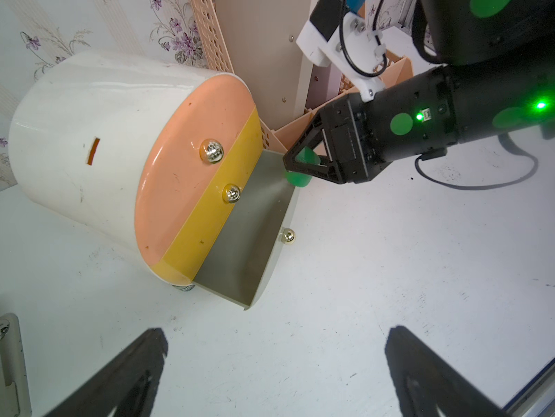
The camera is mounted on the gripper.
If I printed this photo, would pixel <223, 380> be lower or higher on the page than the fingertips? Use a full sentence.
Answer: Pixel <223, 380> is lower in the photo.
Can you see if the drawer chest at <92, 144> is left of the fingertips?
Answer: Yes
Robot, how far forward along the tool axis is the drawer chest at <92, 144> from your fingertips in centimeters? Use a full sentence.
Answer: The axial distance from the jaws to the drawer chest at <92, 144> is 13.6 cm.
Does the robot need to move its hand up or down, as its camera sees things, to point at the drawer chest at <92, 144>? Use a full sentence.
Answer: To face the drawer chest at <92, 144> head-on, the arm should shift in its camera frame up.
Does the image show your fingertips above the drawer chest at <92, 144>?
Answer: No.
